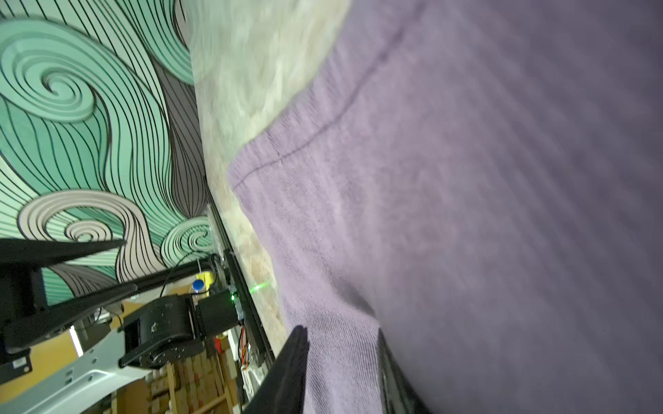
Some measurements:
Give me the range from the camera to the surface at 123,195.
51.8 centimetres
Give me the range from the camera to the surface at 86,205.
49.4 centimetres
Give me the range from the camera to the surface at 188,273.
71.3 centimetres
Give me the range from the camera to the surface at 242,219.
30.6 centimetres
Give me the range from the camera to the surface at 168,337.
31.8 centimetres
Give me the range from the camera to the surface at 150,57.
41.3 centimetres
